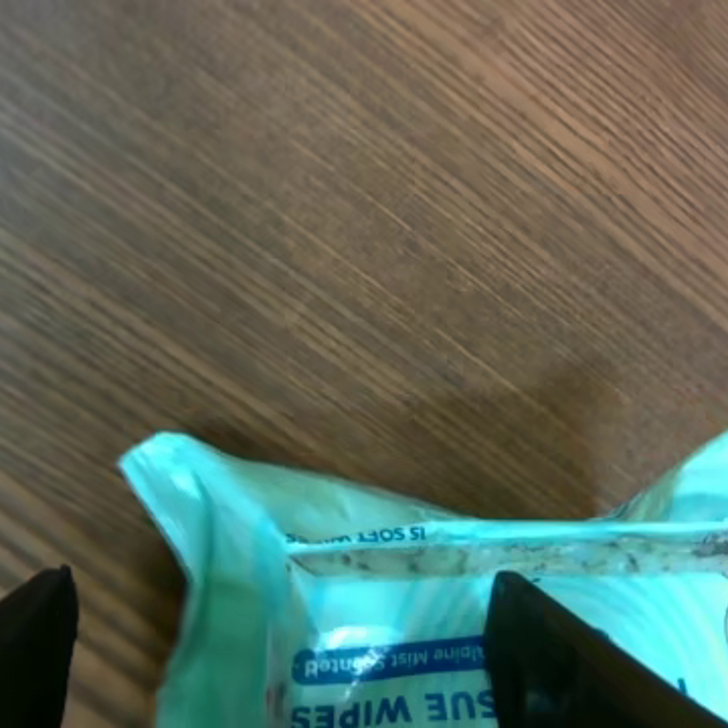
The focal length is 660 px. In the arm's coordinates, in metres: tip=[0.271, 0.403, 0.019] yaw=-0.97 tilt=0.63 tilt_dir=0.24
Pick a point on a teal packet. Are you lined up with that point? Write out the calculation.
Teal packet: at (340, 573)
Spot straight below the gripper: (277, 602)
Gap right in the image ≈ 0.007 m
Gap up in the image ≈ 0.005 m
Image right, in the arm's axes = (cos(yaw), sin(yaw)) = (cos(-0.97), sin(-0.97)) = (0.565, -0.825)
Image up, in the arm's axes = (-sin(yaw), cos(yaw)) = (0.825, 0.565)
Move = gap right × image right + gap up × image up = 0.007 × (0.565, -0.825) + 0.005 × (0.825, 0.565) = (0.008, -0.003) m
Target = tip + move = (0.271, 0.403) + (0.008, -0.003) = (0.279, 0.400) m
Distance to move = √(0.008² + (-0.003)²) = 0.009 m
Lined up (within 0.02 m)? 0.009 < 0.02, so yes
